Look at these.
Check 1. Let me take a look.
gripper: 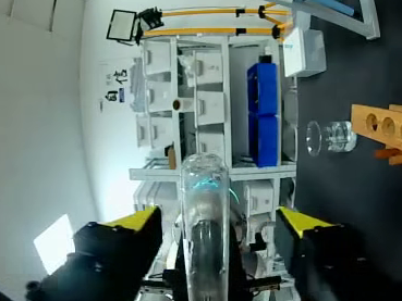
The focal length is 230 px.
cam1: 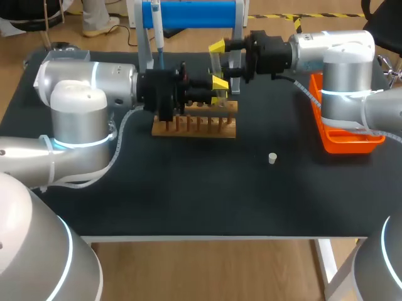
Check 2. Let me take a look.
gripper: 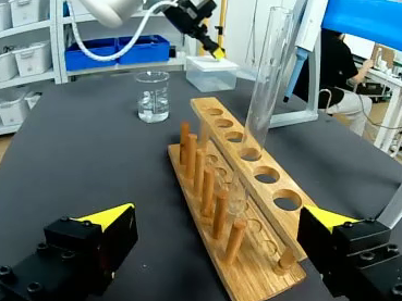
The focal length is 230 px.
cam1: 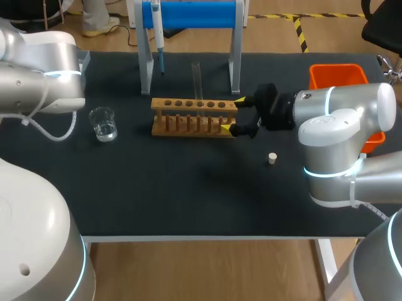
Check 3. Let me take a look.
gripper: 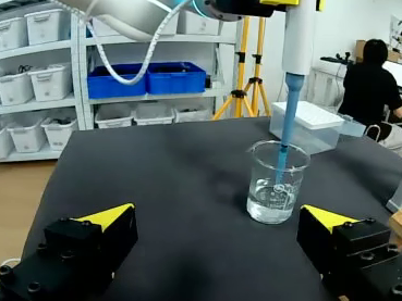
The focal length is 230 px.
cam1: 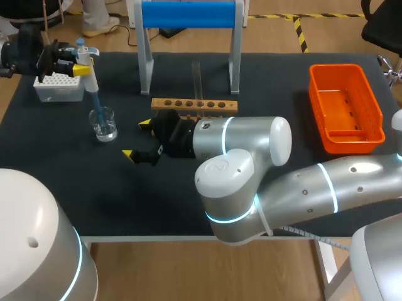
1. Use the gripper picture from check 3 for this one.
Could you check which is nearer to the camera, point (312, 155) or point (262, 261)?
Point (262, 261), it seems.
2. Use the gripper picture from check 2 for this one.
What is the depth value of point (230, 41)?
Depth: 2.36 meters.
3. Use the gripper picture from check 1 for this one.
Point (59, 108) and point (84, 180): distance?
~0.92 meters
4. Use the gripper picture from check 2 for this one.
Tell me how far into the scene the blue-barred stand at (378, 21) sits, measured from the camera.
0.19 meters, roughly.
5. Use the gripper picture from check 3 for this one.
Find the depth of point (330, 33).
Around 2.31 meters.
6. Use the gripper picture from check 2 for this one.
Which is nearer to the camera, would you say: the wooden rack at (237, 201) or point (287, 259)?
Should be point (287, 259).
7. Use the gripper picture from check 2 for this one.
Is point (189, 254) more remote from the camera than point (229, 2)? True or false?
false
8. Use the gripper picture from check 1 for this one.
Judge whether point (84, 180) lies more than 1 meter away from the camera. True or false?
true
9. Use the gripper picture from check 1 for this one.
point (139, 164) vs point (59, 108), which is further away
Point (139, 164) is deeper.
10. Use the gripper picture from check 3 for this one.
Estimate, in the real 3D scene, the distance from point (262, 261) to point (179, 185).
Just about 0.16 meters.
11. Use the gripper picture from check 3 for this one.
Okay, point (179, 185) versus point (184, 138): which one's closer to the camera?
Point (179, 185) is closer.
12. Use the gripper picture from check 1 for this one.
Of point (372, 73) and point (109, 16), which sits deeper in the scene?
Point (109, 16) sits farther back.
